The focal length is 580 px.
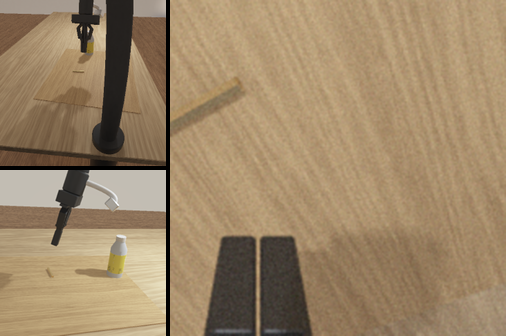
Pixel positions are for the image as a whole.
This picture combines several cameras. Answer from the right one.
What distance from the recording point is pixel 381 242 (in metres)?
0.34

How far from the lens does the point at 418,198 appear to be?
12.53 inches

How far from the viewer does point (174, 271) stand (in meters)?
0.32

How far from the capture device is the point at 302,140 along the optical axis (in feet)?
0.91

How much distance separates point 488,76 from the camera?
10.88 inches

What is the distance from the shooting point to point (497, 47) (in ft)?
0.88

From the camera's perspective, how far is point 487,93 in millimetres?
283
